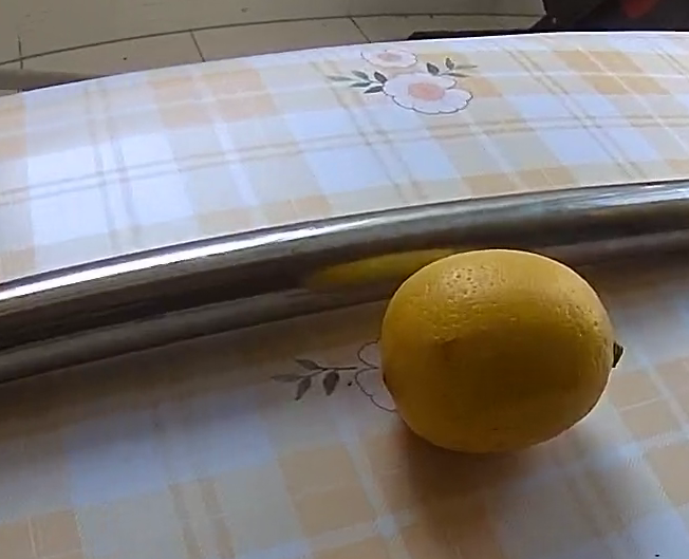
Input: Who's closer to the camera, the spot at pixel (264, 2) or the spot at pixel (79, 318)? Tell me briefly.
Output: The spot at pixel (79, 318) is in front.
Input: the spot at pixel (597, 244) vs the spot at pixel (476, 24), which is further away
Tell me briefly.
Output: The spot at pixel (476, 24), it's more distant.
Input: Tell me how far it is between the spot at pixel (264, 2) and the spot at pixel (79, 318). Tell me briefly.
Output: 126.2cm
